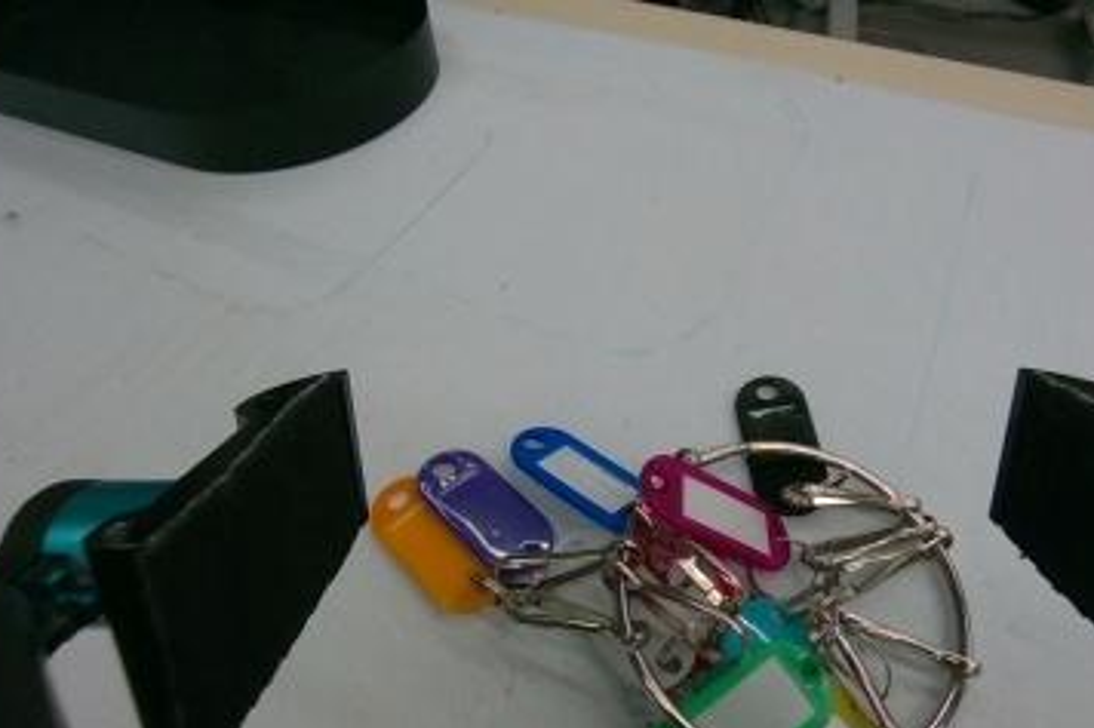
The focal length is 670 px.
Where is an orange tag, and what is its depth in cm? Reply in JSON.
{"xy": [413, 529], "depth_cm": 18.6}
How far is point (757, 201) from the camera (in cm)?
27.3
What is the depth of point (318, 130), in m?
0.293
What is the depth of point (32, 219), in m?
0.286
